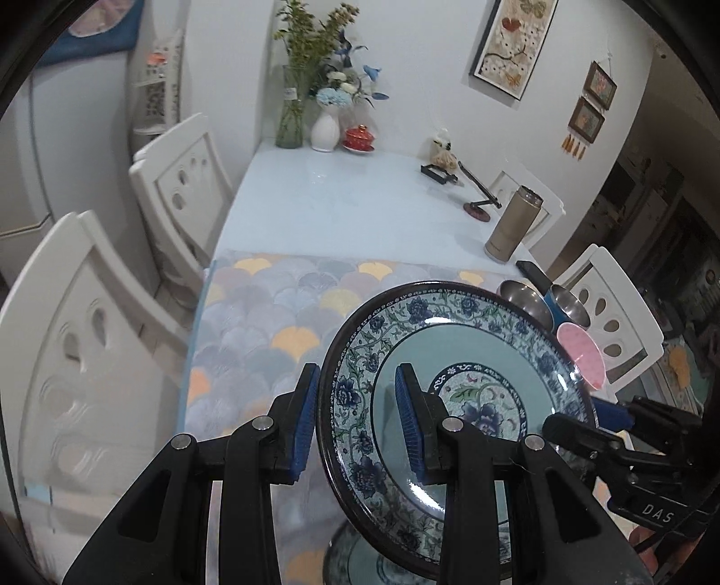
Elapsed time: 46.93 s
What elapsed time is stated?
46.93 s
Give an estimate of the distance between the surface at <209, 226> and the desk at <342, 202>. Report lengths in cm. A rough figure will do.
32
what's the real distance the surface at <218, 186> to the surface at <352, 270>
Report lengths in cm. A rough figure will do.
49
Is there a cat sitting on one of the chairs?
No, there is no cat on any of the chairs.
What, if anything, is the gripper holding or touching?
A patterned plate
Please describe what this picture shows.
A black gripper with blue pads is at a decorated blue-green plate above a table partly covered by a scalloped-pattern cloth, with white chairs, a flask, bowls and vases of flowers around it.
